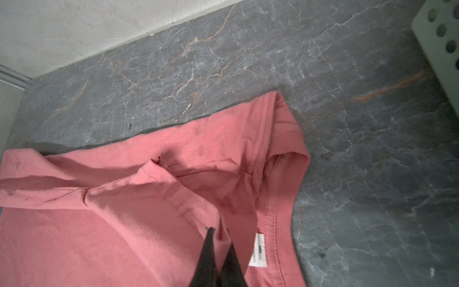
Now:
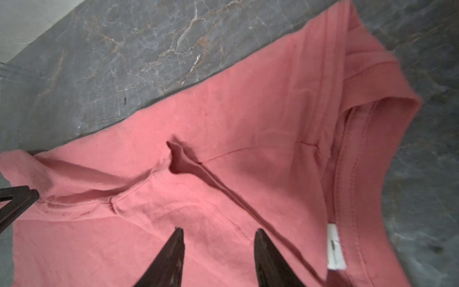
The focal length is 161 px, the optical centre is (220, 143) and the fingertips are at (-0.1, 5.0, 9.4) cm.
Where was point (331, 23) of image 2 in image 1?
[265, 103]
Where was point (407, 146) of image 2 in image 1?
[308, 184]
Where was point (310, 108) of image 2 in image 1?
[251, 151]
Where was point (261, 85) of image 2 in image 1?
[225, 131]
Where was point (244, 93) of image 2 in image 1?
[214, 135]
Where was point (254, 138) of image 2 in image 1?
[216, 164]
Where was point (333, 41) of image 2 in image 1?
[265, 114]
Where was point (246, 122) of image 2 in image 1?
[211, 152]
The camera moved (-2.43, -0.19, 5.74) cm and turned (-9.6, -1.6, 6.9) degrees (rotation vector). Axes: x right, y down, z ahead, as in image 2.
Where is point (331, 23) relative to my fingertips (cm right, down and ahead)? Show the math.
Same point in image 1: (265, 103)
Lens distortion: small
Without the rotation = (265, 103) rotated by (9.6, 1.6, -6.9) degrees = (266, 66)
Disparity in x = 266 - 331 = -65 px
Pixels from centre = 266 - 220 = 46 px
Depth = (focal length * move right - pixels from centre * move ahead) / disparity = (161 * (-2.43) - 46 * 5.74) / (-65) = (-391.23 - 264.04) / (-65) = -655.27 / (-65) = 10.1 cm
Right of the camera ~ 7.0 cm
Down from the camera ~ -7.1 cm
From the fingertips = (right, down, depth) - fingertips = (7.0, -7.1, 10.1) - (-0.1, 5.0, 9.4) = (7.1, -12.1, 0.7) cm
Would closing now pinch that exact spot? no
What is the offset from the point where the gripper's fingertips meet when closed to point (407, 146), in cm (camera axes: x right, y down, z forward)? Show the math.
Same point in image 1: (308, 184)
Lens distortion: small
Without the rotation = (308, 184) rotated by (9.6, 1.6, -6.9) degrees = (315, 146)
Disparity in x = 315 - 407 = -92 px
Pixels from centre = 315 - 220 = 95 px
Depth = (focal length * move right - pixels from centre * move ahead) / disparity = (161 * (-2.43) - 95 * 5.74) / (-92) = (-391.23 - 545.3) / (-92) = -936.53 / (-92) = 10.2 cm
Right of the camera = (x - centre x) * depth / focal length = (407 - 220) * 10.2 / 161 = 11.8 cm
Down from the camera = (y - centre y) * depth / focal length = (146 - 143) * 10.2 / 161 = 0.2 cm
From the fingertips = (right, down, depth) - fingertips = (11.8, 0.2, 10.2) - (-0.1, 5.0, 9.4) = (11.9, -4.8, 0.8) cm
Would closing now pinch that exact spot? no
